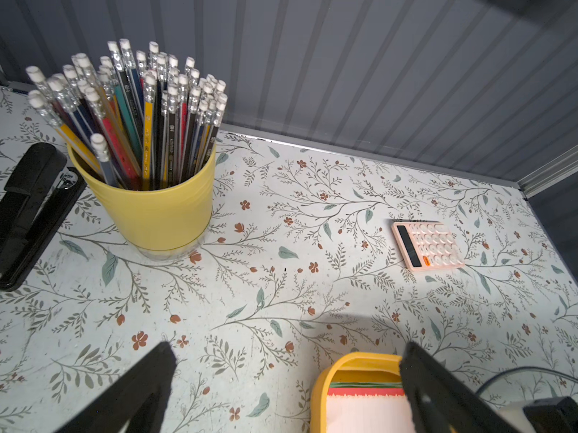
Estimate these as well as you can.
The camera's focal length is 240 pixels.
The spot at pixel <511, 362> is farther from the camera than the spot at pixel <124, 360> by 13.2 centimetres.
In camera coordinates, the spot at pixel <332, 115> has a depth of 48.2 centimetres.
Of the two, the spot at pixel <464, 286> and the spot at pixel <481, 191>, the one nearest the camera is the spot at pixel <464, 286>.
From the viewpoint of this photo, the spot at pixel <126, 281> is 29.0 centimetres away.
